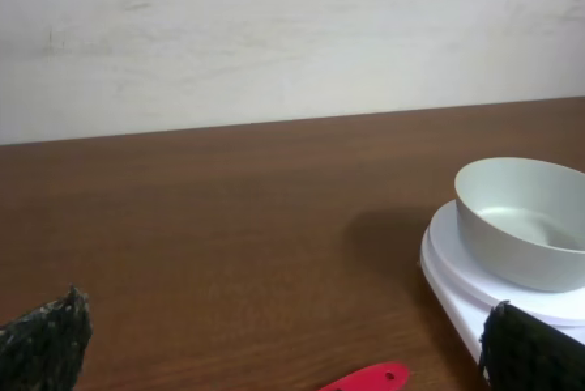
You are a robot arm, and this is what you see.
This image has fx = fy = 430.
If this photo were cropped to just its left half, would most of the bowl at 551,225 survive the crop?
no

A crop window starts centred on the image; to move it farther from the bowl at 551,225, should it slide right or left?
left

